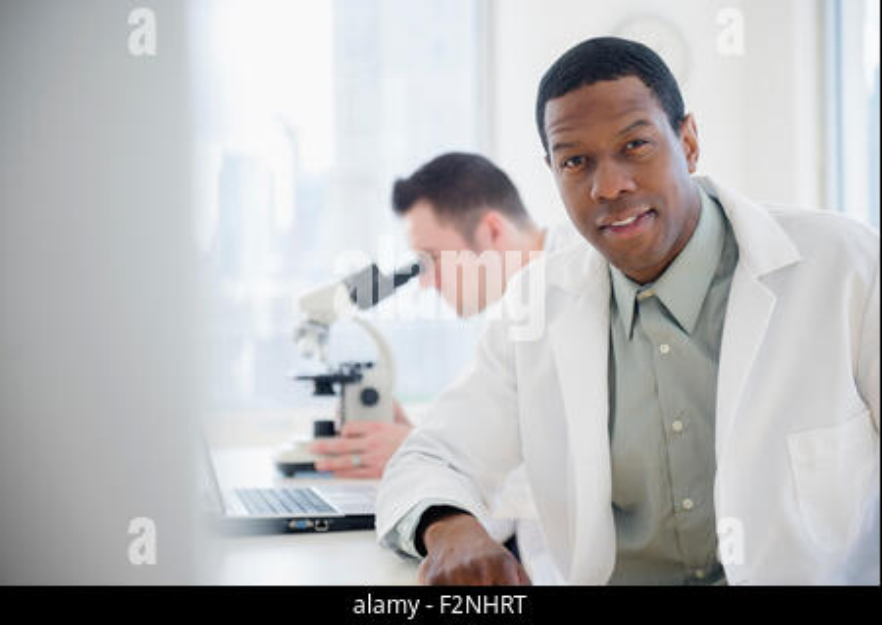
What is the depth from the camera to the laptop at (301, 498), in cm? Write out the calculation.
Edges: (214, 490), (376, 490)
Physical size across the line of sight ~ 20.5 cm
Size in the image = 376 - 214 = 162 px
Focal length ~ 840 px
Distance from the camera = focal length * physical size / size in the image = 840 * 20.5 / 162 = 106.3 cm
